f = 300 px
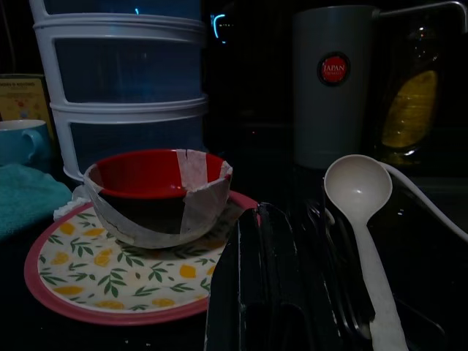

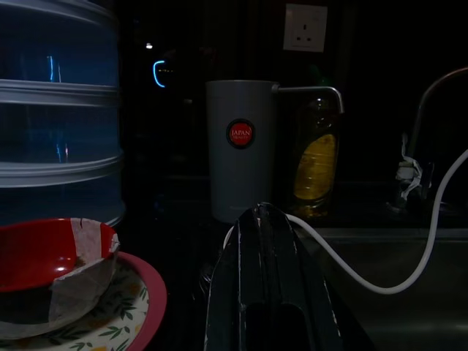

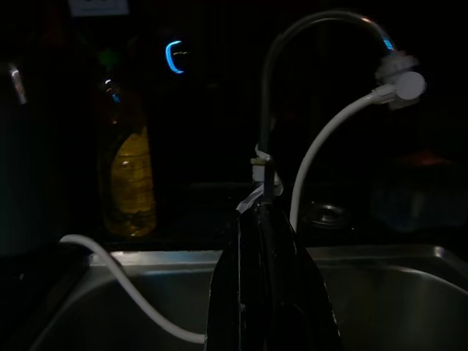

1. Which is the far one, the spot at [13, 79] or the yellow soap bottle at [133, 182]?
The yellow soap bottle at [133, 182]
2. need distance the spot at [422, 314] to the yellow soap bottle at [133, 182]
Roughly 0.434 m
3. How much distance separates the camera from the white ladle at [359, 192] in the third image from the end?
Roughly 0.331 m
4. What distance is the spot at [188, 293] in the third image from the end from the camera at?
Roughly 0.209 m
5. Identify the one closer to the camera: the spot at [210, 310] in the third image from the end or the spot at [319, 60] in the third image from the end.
The spot at [210, 310] in the third image from the end
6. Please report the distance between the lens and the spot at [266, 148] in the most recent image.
Roughly 0.425 m
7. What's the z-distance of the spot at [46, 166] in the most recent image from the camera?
Roughly 0.384 m
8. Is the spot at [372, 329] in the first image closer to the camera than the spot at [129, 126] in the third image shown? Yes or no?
Yes
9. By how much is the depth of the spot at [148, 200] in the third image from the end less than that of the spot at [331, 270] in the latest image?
0.212 m
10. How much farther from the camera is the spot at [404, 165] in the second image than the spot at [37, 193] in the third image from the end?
0.255 m
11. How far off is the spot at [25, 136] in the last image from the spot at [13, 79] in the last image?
Roughly 0.117 m
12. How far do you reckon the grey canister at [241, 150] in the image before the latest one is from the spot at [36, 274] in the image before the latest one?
Roughly 0.304 m
